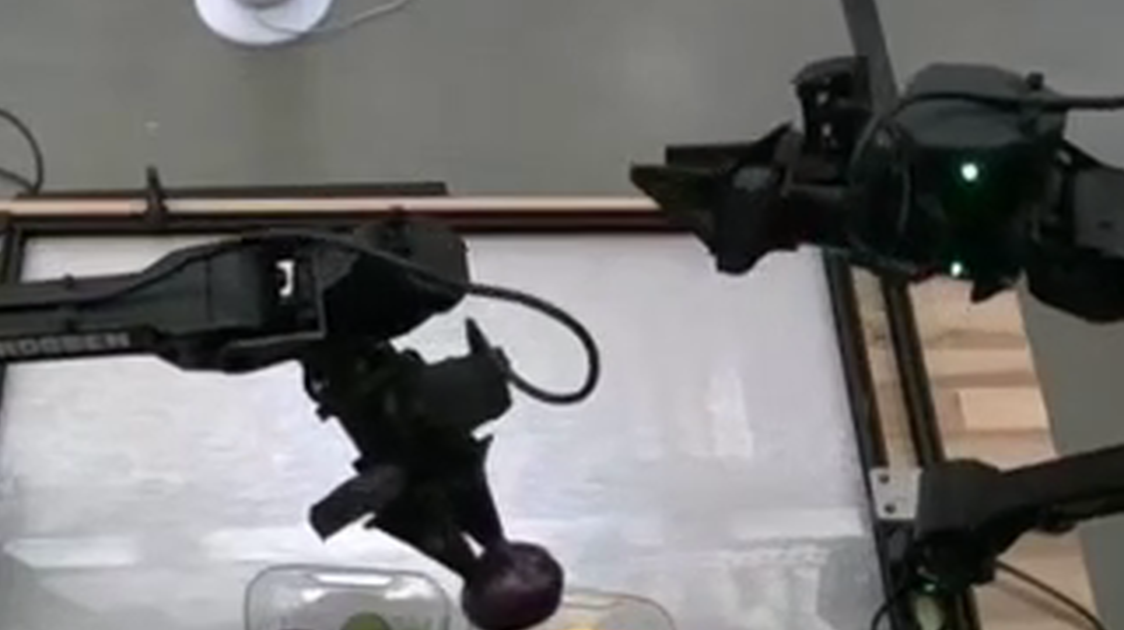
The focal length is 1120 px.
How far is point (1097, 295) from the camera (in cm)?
58.1
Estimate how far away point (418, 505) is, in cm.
70.0
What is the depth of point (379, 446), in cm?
70.0
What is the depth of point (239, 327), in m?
0.65
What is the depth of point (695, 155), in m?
0.73
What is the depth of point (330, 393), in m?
0.71
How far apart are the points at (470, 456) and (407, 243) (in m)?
0.16
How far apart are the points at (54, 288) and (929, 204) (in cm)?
49.3
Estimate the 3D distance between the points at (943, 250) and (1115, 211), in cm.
8.4
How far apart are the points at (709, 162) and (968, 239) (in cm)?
17.6
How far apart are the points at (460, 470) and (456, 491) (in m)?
0.01
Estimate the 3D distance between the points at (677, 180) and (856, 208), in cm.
10.1
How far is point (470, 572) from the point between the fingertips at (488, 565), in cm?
2.1
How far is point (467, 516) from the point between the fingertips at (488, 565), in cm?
3.6
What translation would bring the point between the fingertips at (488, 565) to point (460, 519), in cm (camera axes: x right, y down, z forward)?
-1.7, -2.7, 2.0
